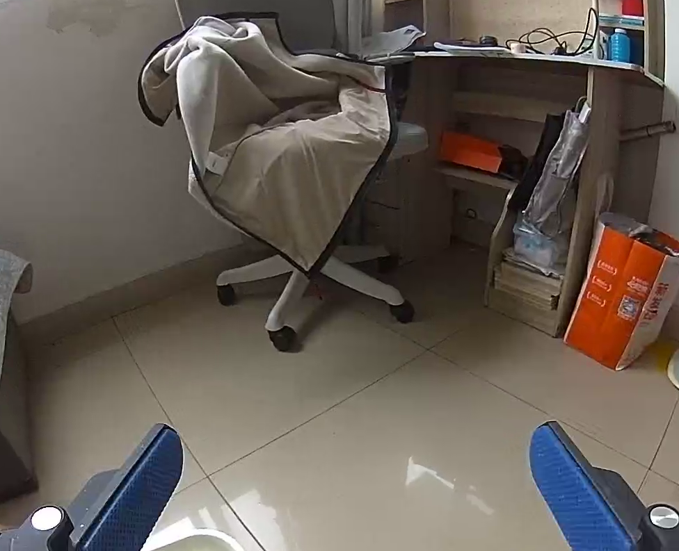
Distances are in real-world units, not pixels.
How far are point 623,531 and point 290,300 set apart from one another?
1035 mm

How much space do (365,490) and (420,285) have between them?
0.78m

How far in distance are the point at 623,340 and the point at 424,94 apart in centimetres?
94.1

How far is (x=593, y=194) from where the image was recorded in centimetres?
88.0

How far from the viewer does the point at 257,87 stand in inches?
34.73

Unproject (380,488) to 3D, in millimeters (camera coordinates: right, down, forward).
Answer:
(68, 359, 663)

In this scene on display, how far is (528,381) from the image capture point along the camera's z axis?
885mm

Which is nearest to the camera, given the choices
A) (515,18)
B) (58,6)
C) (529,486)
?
(529,486)

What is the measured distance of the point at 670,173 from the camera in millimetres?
879

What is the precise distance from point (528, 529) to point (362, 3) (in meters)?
1.45

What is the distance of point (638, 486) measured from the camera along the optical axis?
57.5 cm

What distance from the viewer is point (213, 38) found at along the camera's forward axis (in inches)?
31.42

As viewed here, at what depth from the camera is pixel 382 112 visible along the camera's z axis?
0.94m

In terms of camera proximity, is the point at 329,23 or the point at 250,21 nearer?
the point at 250,21

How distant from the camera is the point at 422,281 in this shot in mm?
1356

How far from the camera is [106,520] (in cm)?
6.6

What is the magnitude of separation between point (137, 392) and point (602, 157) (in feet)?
4.06

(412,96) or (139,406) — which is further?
(412,96)

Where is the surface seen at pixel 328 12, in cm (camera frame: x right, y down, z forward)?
(-4.3, -84.0, 118.6)

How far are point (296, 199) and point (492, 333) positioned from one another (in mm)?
622

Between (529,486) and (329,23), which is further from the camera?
(329,23)

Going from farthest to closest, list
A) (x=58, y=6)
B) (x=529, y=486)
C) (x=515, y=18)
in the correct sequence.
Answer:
(x=515, y=18)
(x=58, y=6)
(x=529, y=486)

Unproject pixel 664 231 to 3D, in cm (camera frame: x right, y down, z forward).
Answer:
(88.8, -14.4, 93.4)
